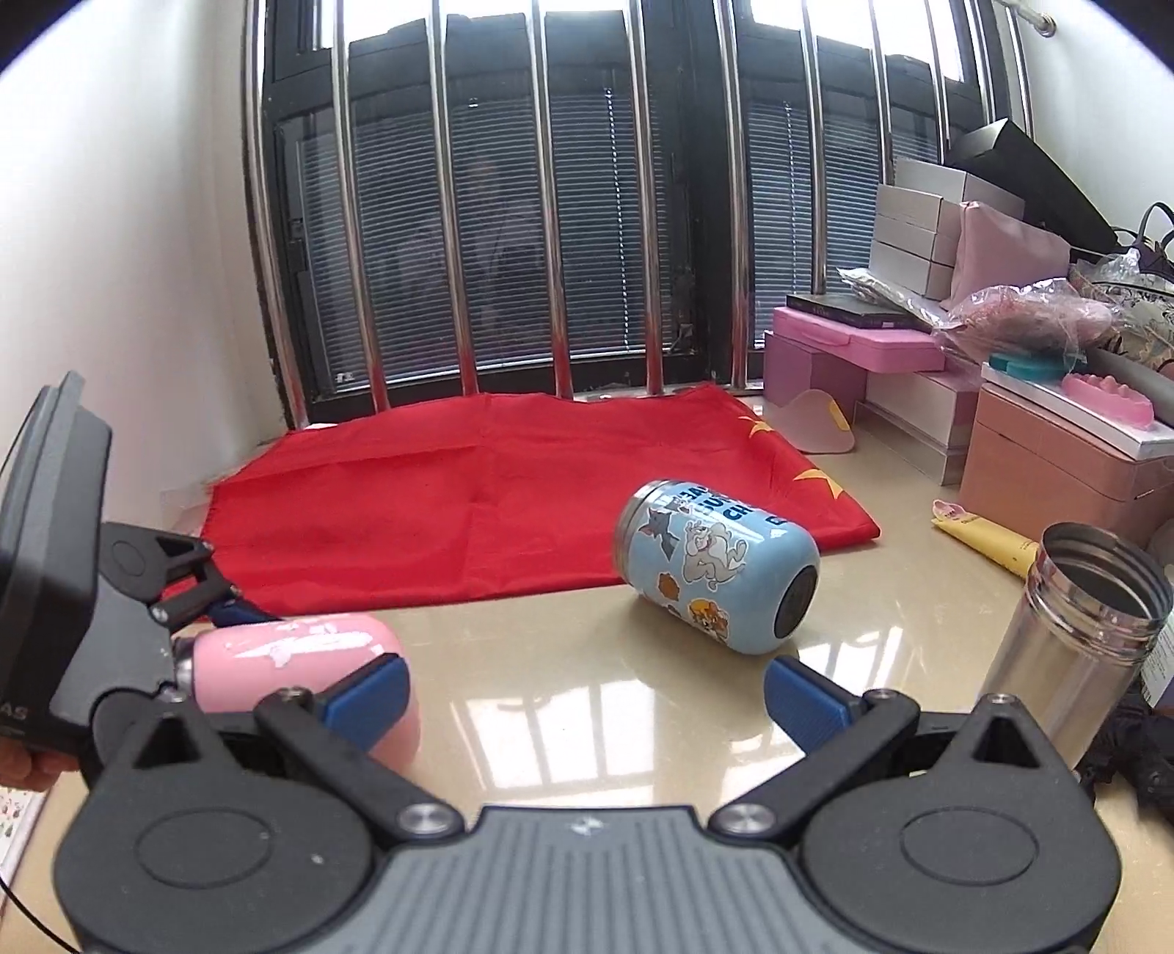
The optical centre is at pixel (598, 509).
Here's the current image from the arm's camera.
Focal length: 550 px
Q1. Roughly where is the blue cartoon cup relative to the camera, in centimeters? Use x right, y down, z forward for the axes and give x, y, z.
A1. 6.6, 2.7, 28.4

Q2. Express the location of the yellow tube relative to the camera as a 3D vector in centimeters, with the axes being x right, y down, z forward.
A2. 32.9, 0.8, 37.8

